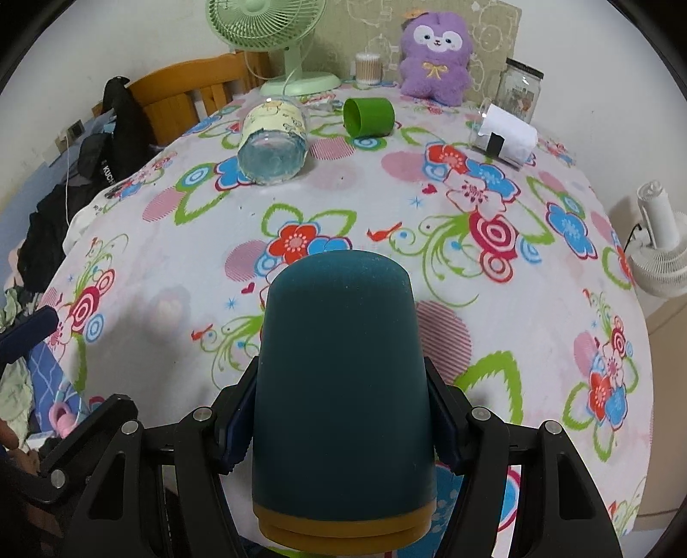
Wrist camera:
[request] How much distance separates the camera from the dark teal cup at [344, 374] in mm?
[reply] ~73 millimeters
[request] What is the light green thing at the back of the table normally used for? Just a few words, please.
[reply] Blowing air to cool people
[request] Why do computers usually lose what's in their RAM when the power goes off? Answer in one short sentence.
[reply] Ordinary RAM is volatile, so it needs constant power to keep its data.
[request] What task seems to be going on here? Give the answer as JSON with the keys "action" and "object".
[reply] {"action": "holding upside down", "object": "dark teal cup"}
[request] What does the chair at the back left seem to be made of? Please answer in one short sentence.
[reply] The chair seems to be made of wood.
